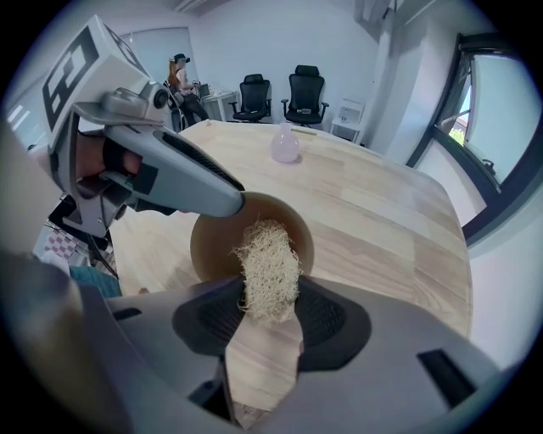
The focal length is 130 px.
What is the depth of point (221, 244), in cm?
12.2
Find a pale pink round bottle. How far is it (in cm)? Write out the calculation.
Pixel: (285, 147)
Edges: (271, 142), (298, 142)
Span in the image = 298 - 271 = 27 px
Physical span ≈ 6.9 cm
Distance = focal length × physical span / span in the image = 130 × 6.9 / 27 = 33.2 cm
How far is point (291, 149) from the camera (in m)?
0.31
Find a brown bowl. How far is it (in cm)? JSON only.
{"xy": [214, 238], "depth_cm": 11.8}
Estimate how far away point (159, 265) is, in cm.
18.2
